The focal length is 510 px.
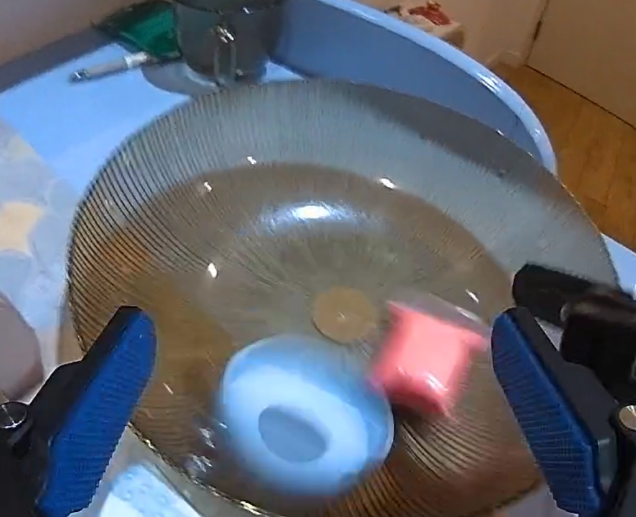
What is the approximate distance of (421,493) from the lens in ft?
0.64

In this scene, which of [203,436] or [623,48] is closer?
[203,436]

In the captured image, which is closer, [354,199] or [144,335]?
[144,335]

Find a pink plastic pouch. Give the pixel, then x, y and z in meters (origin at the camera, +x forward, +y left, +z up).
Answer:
[418,359], at (0.227, -0.045, -0.047)

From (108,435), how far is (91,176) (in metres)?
0.27

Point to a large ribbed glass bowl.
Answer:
[324, 203]

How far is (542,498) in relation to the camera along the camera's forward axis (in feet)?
0.72

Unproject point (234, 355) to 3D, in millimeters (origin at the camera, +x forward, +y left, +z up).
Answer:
(249, 42, -50)

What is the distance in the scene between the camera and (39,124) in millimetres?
348

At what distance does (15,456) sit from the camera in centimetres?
6.6

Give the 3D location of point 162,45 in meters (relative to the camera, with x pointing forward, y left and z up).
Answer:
(0.429, 0.148, 0.196)

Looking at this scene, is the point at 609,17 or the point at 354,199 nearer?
the point at 354,199

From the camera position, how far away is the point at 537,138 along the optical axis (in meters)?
0.36

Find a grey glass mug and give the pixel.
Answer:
(224,23)

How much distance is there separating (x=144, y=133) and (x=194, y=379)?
0.13 metres

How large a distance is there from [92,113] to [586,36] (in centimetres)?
236.8

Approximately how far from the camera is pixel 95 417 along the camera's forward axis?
84 millimetres

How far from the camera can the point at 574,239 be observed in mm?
260

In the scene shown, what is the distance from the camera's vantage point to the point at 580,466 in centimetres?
7.0

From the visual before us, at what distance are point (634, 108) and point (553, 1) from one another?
665 millimetres
